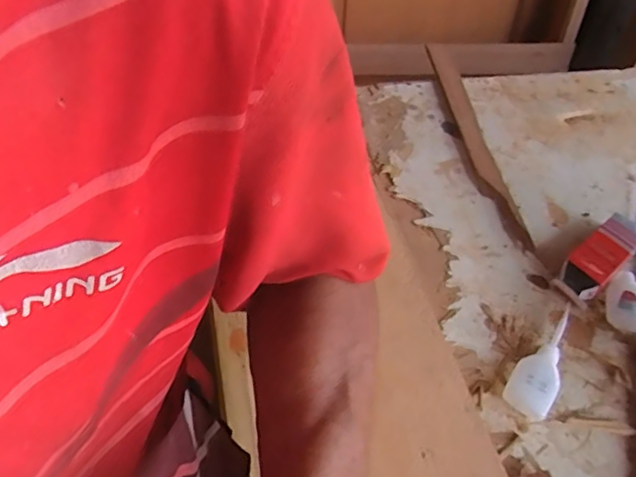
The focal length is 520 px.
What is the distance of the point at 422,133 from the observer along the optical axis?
25.06 inches

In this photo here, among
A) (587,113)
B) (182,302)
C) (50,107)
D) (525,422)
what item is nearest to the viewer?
(50,107)

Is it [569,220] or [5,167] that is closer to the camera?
[5,167]

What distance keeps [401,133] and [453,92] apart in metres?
0.121

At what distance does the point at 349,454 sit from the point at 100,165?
0.612ft

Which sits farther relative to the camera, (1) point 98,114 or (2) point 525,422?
(2) point 525,422

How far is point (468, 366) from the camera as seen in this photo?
17.34 inches

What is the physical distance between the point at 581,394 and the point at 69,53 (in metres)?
0.448

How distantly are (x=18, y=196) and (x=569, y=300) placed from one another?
46.7 centimetres

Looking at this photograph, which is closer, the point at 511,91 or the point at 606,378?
the point at 606,378

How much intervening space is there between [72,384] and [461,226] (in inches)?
16.48

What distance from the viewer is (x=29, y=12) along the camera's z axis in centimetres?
12.1

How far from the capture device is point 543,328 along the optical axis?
1.538ft

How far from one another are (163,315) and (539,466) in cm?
31.3

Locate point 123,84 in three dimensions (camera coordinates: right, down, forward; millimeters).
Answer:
(-54, -43, 142)

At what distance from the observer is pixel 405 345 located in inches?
15.54

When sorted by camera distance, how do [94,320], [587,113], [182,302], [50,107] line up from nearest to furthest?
[50,107], [94,320], [182,302], [587,113]

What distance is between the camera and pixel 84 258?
0.172 meters

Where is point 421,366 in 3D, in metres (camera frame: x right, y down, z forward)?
(0.076, 0.093, 0.385)

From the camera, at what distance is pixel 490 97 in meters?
0.680

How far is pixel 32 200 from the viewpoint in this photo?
0.150m

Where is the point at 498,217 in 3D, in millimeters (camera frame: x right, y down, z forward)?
(192, -23, 548)

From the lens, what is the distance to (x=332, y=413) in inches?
10.77
